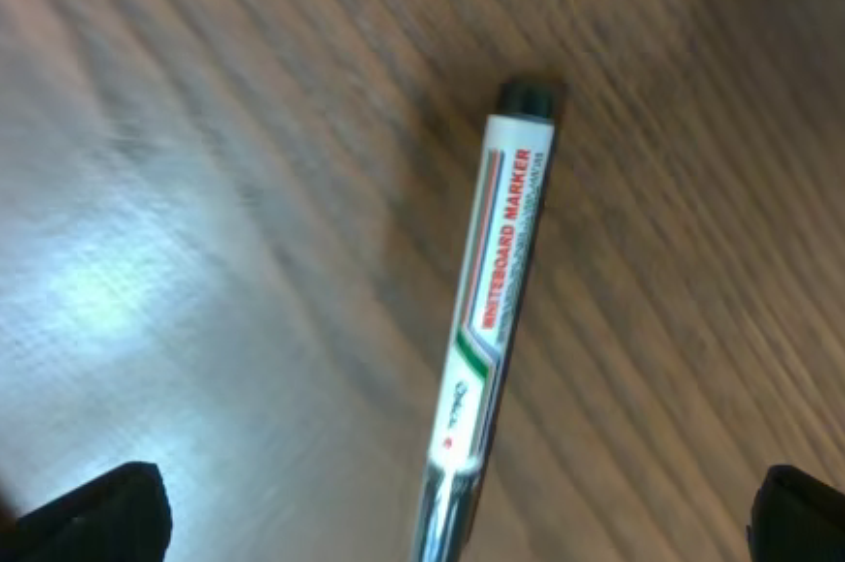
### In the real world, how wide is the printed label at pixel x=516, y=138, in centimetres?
Maybe 1.5 cm.

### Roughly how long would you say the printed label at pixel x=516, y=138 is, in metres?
It's 0.091 m long.

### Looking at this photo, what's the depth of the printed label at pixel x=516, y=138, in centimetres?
It's about 14.4 cm away.

